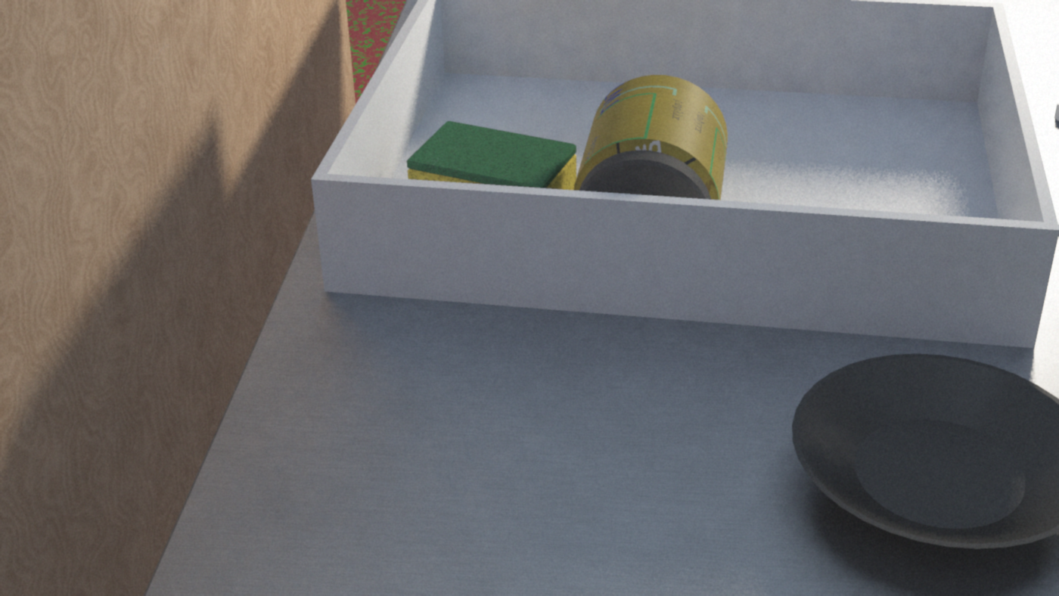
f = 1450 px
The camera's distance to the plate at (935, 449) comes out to 71 cm.
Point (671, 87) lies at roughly 87 cm from the camera.
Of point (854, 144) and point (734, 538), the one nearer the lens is point (734, 538).
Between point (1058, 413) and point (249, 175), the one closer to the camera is point (1058, 413).
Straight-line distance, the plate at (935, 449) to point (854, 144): 32 cm.
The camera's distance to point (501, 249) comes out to 81 cm.
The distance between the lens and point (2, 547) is 71 cm.
